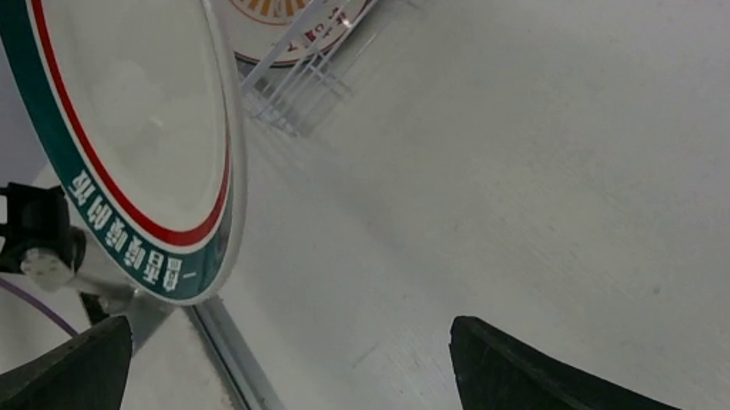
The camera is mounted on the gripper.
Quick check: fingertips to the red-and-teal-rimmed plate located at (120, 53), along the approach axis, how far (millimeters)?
137 mm
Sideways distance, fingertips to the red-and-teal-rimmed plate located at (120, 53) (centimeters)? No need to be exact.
7 cm to the left
